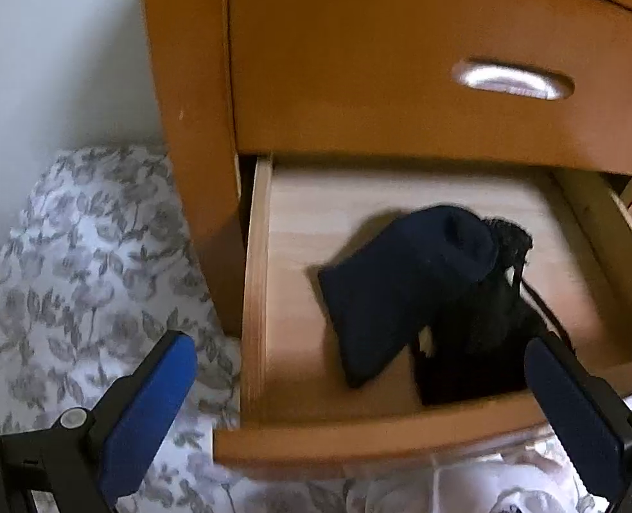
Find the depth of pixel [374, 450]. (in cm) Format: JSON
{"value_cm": 15.8}
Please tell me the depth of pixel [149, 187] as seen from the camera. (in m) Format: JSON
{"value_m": 0.605}
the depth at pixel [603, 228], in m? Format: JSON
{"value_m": 0.331}
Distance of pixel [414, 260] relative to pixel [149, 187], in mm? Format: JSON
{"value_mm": 477}
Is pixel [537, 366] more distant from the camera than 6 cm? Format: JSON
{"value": true}
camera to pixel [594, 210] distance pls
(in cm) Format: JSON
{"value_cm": 34.4}
